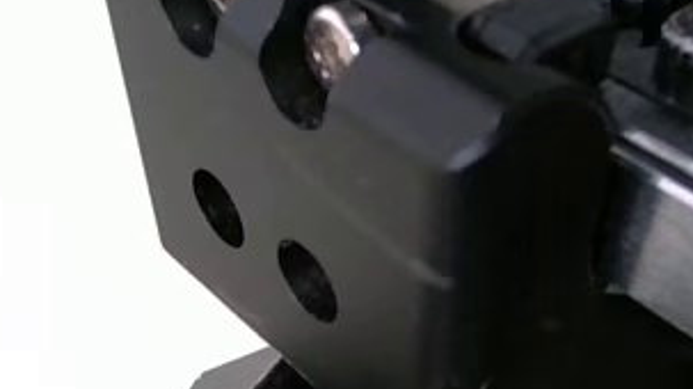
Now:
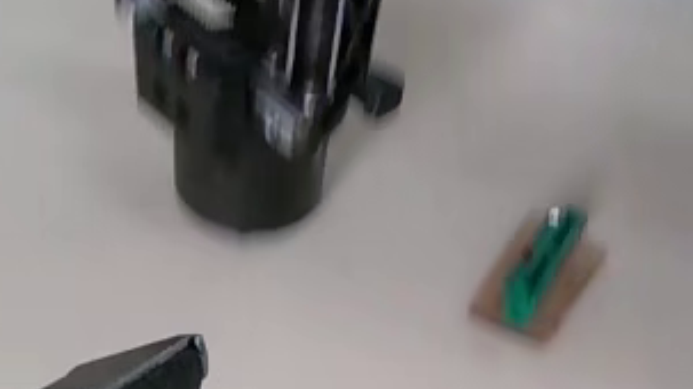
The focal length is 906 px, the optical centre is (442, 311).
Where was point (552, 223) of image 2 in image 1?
out of view
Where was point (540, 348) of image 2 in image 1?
out of view
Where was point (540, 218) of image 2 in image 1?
out of view
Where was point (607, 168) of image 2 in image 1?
out of view
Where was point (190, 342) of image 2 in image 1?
on the gripper
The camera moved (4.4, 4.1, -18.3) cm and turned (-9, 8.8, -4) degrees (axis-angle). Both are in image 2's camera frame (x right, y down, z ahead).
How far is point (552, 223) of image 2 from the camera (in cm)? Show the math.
Same point in image 1: out of view, so can't triangulate
Estimated depth ≈ 29.8 cm
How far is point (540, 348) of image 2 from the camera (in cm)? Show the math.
Same point in image 1: out of view, so can't triangulate
Estimated depth ≈ 27.6 cm
